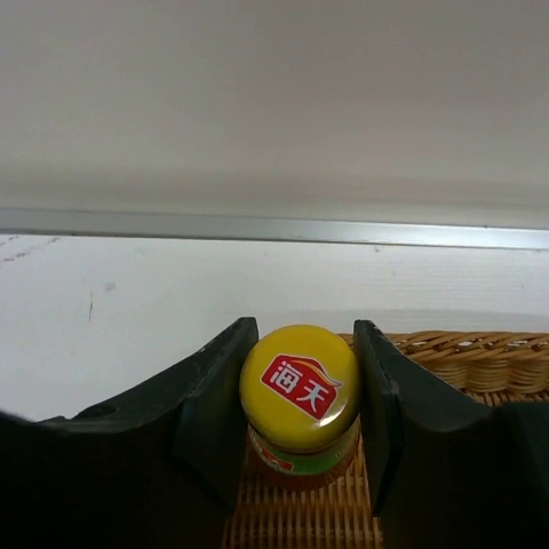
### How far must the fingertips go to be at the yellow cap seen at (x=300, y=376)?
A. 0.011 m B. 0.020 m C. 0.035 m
C

